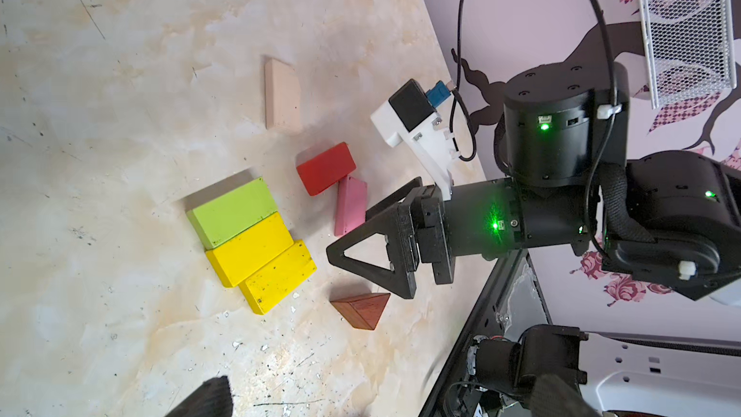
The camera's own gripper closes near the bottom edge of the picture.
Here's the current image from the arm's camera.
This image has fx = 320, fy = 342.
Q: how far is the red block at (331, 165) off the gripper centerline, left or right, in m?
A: 0.046 meters left
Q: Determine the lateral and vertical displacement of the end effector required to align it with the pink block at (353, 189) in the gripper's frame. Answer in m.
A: 0.025 meters left and 0.043 meters down
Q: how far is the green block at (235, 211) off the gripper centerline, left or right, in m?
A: 0.108 meters left
